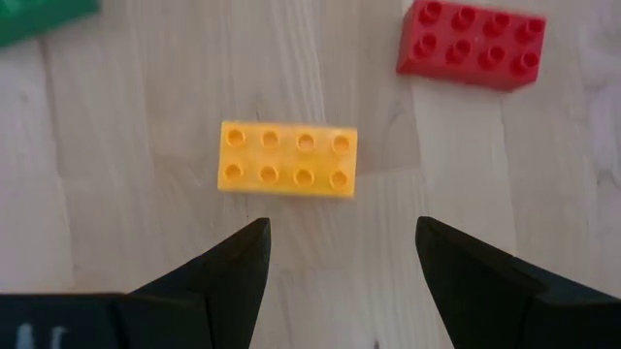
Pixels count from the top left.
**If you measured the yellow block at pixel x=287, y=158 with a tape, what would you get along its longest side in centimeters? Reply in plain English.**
My estimate is 6.2 centimeters.

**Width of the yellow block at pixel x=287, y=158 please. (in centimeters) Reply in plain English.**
3.2 centimeters

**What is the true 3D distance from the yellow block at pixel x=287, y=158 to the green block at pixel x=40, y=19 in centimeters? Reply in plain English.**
Roughly 13.9 centimeters in a straight line.

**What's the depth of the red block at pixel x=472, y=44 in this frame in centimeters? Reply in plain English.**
The depth is 14.3 centimeters.

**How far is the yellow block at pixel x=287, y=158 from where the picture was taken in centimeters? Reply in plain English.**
Its depth is about 14.2 centimeters.

